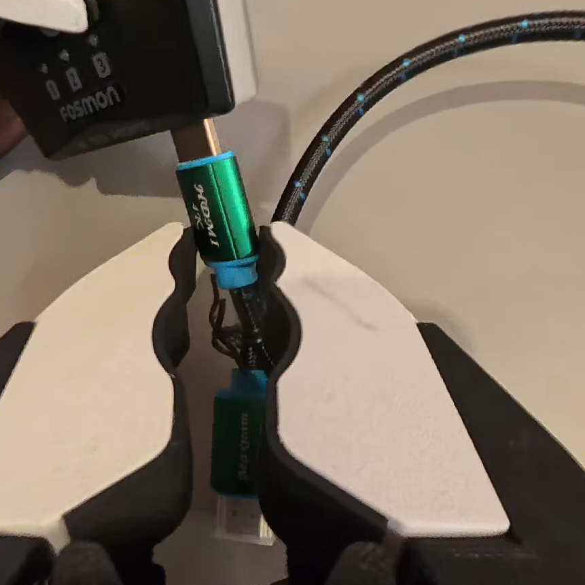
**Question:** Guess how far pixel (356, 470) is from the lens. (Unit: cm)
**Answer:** 7.2

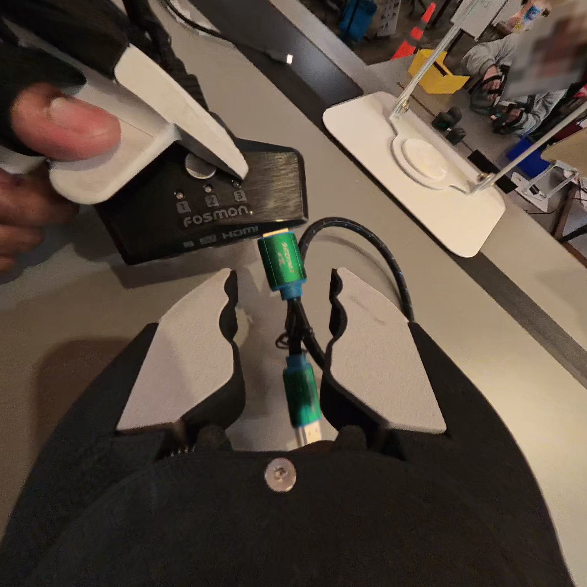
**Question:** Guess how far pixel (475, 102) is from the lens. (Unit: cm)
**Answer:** 163.5

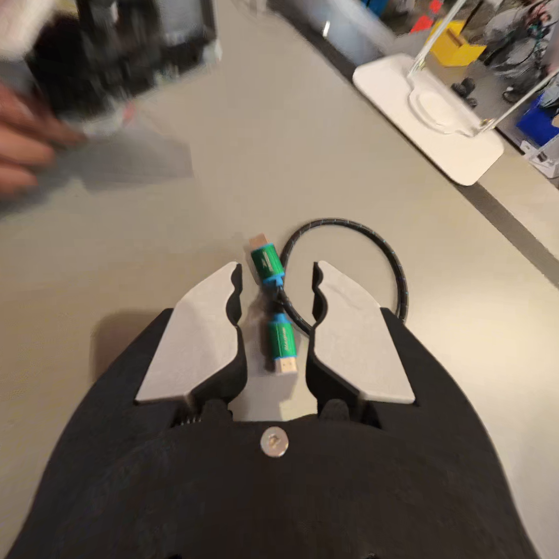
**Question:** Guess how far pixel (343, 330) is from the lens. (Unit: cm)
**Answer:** 8.2

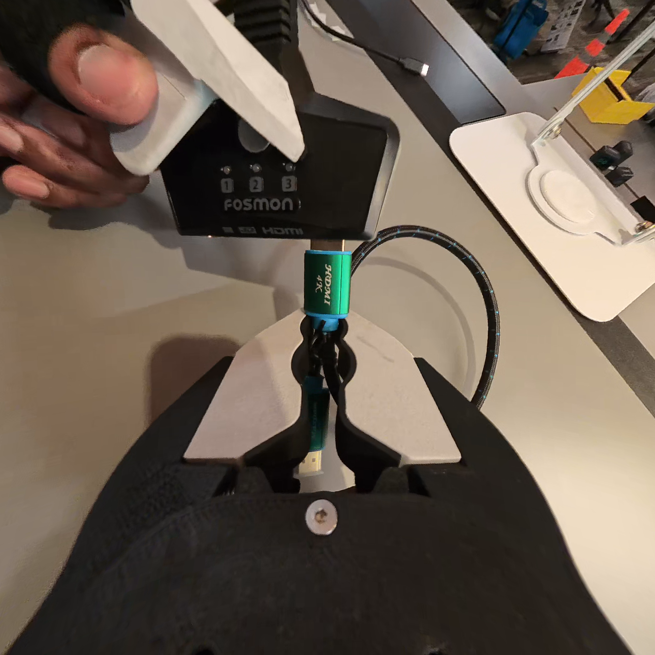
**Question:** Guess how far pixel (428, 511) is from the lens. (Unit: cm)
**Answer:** 5.1

